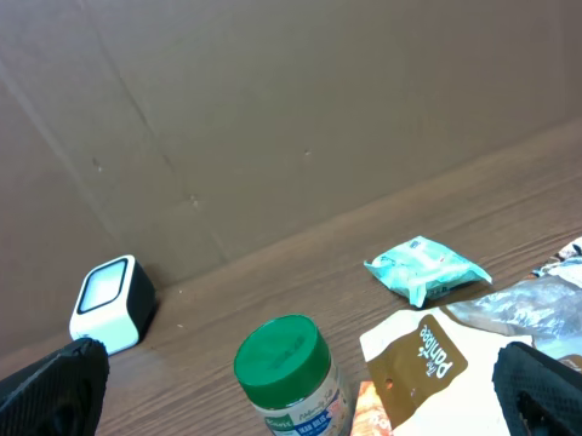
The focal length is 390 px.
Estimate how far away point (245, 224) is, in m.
0.65
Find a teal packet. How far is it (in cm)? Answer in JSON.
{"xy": [420, 268], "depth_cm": 38.7}
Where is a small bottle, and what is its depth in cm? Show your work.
Position in the image: (287, 374)
Endpoints: (252, 403), (335, 365)
Size in the image = sqrt((335 - 252)^2 + (403 - 365)^2) = 91 px
Real size ≈ 6.1 cm
Depth = focal length * real size / size in the image = 390 * 6.1 / 91 = 26.1 cm
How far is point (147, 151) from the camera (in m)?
0.59
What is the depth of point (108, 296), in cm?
54.7
